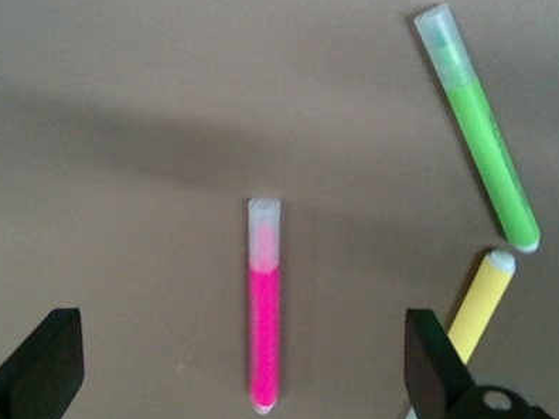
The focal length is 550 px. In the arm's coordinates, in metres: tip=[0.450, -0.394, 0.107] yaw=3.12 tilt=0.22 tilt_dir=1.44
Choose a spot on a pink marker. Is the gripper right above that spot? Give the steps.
Pink marker: at (263, 208)
Spot straight below the gripper: (262, 189)
Gap right in the image ≈ 0.000 m
Gap up in the image ≈ -0.009 m
Image right, in the arm's axes = (cos(yaw), sin(yaw)) = (cos(3.12), sin(3.12)) = (-1.000, 0.022)
Image up, in the arm's axes = (-sin(yaw), cos(yaw)) = (-0.022, -1.000)
Move = gap right * image right + gap up * image up = 0.000 * (-1.000, 0.022) + (-0.009) * (-0.022, -1.000) = (0.000, 0.009) m
New position = tip + move = (0.450, -0.394) + (0.000, 0.009) = (0.450, -0.385) m
Distance to move = sqrt(0.000^2 + 0.009^2) = 0.009 m
Lined up (within 0.02 m)? 0.009 < 0.02, so yes
